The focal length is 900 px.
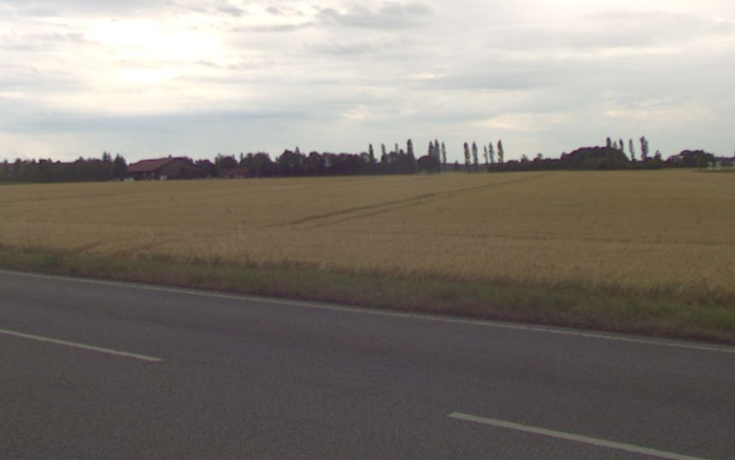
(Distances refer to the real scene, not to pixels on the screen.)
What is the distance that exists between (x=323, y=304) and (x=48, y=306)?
362 centimetres

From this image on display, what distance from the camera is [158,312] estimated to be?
1114cm

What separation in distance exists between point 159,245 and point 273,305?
41.3ft

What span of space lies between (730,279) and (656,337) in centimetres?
460

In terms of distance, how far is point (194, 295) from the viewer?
42.7 ft

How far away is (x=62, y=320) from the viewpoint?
10360 millimetres

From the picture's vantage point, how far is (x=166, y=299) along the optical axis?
489 inches

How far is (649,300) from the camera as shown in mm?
10812

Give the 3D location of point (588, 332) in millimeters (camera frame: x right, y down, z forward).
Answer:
(2246, 1012, 9695)

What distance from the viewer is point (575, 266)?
15.6 m

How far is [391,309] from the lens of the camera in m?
11.4

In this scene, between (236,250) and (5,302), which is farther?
(236,250)

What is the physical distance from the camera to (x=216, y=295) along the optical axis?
43.1 feet

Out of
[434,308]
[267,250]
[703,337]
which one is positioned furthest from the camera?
[267,250]

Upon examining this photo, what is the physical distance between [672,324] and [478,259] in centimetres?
779

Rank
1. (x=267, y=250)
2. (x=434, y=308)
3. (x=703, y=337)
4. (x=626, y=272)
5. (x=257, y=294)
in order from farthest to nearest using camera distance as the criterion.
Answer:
(x=267, y=250) > (x=626, y=272) > (x=257, y=294) > (x=434, y=308) > (x=703, y=337)

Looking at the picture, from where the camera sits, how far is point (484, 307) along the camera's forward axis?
11.0 m

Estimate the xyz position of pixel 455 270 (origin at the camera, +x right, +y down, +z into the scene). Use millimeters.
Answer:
(1450, 661, 15578)

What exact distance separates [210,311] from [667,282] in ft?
21.8

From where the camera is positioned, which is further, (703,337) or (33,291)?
(33,291)

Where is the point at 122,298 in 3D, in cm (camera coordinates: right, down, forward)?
(-346, 93, 1257)

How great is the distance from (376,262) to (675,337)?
27.7 feet

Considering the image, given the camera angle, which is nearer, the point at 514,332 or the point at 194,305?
the point at 514,332
